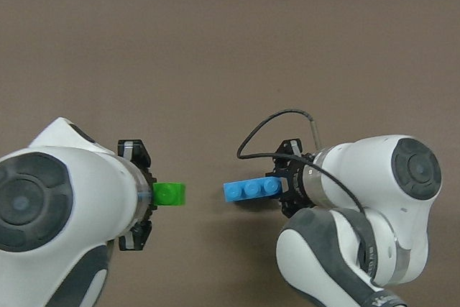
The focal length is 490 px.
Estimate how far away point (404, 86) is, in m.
0.881
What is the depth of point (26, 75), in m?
0.882
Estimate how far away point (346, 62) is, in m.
0.886
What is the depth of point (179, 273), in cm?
84.4
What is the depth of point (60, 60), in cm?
88.2
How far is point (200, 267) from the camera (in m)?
0.847
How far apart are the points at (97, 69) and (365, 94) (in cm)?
48.3
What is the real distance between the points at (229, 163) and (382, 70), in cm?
32.2
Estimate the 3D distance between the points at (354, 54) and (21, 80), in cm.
60.0
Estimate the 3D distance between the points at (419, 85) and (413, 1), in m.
0.157
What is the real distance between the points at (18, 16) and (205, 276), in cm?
57.9
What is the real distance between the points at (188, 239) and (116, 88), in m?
0.300
